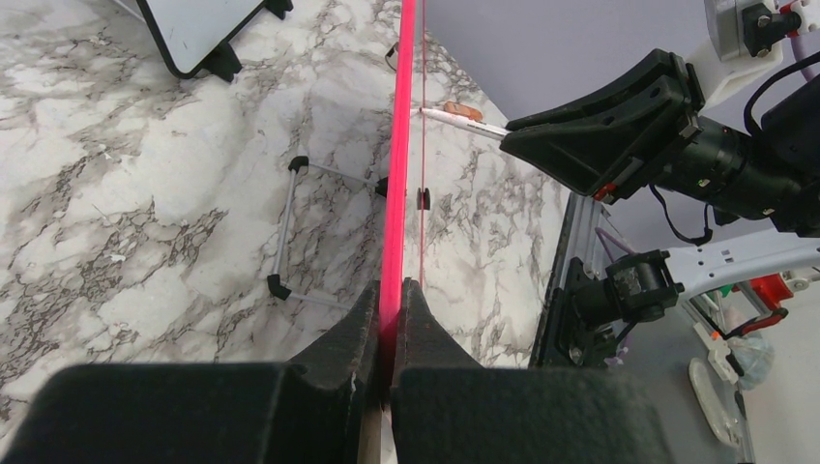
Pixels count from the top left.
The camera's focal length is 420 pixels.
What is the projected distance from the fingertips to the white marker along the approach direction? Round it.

20cm.

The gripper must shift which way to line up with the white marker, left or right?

Right.

